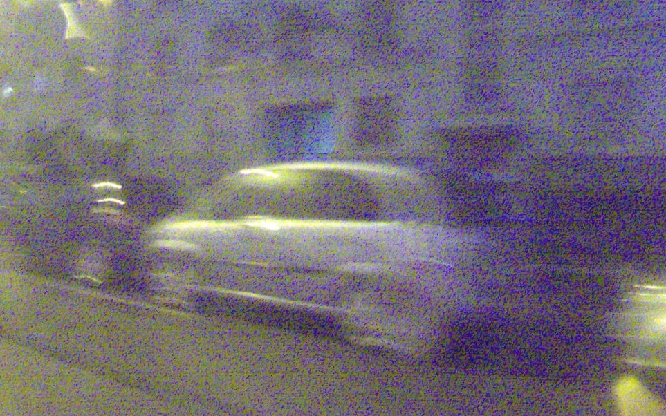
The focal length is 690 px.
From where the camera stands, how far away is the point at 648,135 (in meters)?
17.0

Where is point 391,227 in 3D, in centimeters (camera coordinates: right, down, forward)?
(47, 15, 565)

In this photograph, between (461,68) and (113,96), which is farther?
(113,96)

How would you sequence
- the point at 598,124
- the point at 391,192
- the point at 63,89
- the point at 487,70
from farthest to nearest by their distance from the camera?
the point at 63,89 → the point at 487,70 → the point at 598,124 → the point at 391,192

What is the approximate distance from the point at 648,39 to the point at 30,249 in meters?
14.6

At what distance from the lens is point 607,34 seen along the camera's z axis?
17.4 m

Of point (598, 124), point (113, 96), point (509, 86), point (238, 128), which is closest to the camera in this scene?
point (598, 124)

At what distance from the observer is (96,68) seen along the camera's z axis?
102 ft

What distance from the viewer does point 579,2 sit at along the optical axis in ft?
58.9

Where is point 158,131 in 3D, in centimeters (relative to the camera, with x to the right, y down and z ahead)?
(-742, -313, 2861)

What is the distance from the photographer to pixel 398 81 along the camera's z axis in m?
21.1

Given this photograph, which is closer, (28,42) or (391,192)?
(391,192)

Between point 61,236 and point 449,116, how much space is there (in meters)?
13.6

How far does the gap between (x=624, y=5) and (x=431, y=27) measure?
5306 mm

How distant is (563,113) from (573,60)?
1348mm

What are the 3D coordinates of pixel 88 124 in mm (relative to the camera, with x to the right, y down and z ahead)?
(-11446, -3809, 31460)

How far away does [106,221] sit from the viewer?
8.41m

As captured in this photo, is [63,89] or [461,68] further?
[63,89]

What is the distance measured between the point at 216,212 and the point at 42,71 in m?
31.7

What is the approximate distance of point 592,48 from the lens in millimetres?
17598

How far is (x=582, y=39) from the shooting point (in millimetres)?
17746

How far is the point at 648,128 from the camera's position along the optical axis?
55.6 ft

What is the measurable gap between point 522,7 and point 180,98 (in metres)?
14.2
